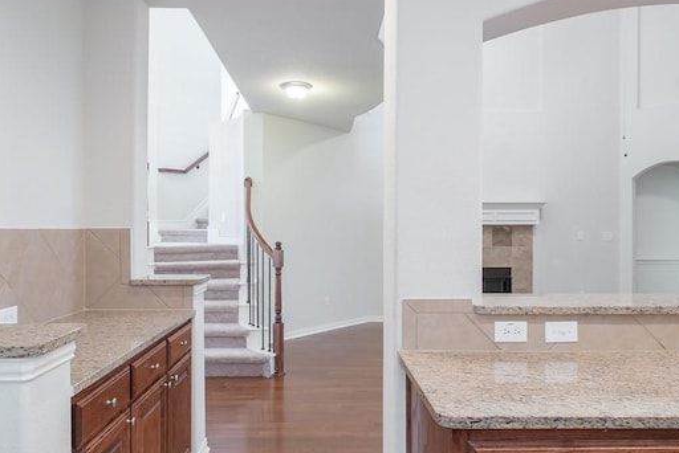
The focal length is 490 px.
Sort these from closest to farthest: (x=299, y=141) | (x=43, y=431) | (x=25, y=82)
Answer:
(x=43, y=431) → (x=25, y=82) → (x=299, y=141)

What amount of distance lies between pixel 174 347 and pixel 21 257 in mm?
822

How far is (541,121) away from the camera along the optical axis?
7.18m

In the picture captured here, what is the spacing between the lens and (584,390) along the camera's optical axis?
4.69ft

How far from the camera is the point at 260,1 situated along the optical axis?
304cm

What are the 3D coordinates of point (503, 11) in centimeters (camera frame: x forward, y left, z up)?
(187, -62, 81)

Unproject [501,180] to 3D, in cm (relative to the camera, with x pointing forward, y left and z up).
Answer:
(719, -236, 66)

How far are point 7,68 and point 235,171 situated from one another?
424 centimetres

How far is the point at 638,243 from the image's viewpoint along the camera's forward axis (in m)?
7.27

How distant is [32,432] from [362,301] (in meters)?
6.41

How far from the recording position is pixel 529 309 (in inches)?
71.5

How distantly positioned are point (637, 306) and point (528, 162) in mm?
5737

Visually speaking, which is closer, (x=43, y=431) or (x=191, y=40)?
(x=43, y=431)

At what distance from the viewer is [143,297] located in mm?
2852

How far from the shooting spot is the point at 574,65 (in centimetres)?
718

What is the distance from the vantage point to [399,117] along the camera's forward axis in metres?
1.84

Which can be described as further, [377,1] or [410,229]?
[377,1]

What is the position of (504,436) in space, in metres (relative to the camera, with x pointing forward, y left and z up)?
(1.26, -0.42, -0.54)

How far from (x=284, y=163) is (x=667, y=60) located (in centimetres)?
534

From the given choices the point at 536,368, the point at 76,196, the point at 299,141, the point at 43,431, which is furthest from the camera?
the point at 299,141

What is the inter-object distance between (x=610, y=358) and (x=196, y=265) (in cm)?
441

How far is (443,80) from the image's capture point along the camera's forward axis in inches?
72.5

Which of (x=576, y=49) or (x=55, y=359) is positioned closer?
(x=55, y=359)
